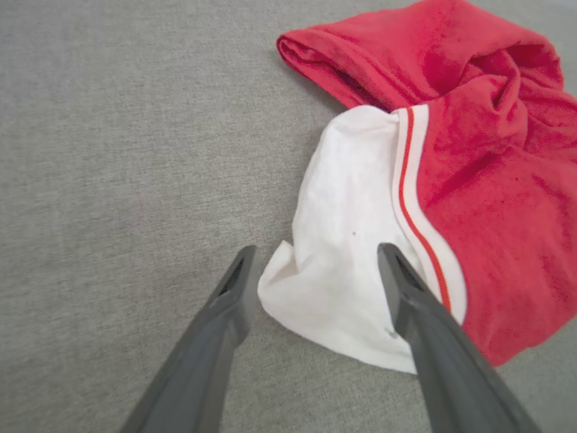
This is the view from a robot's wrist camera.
Checking: how far is the spot at (335, 367) from my camera right now (mm)?

approx. 142 mm

What depth would a depth sensor at the camera report for the garment at (479, 181) (mm)?

approx. 151 mm

Say the depth of the spot at (146, 66). (Unit: mm)

approx. 191 mm

Give the depth of the spot at (123, 50) relative to the camera. (Unit: mm)

approx. 196 mm

Judge whether the spot at (107, 390) lies more than 90 mm away from the camera. Return a boolean.

true

Depth-wise, which is further back, the spot at (535, 43) or the spot at (421, 355)?

the spot at (535, 43)

Where along the depth axis is the spot at (191, 231), counting from the camera (mm)?

approx. 151 mm

If you stretched a string from the garment at (479, 181) straight to the spot at (535, 43), how long would it be (mm)?

approx. 101 mm

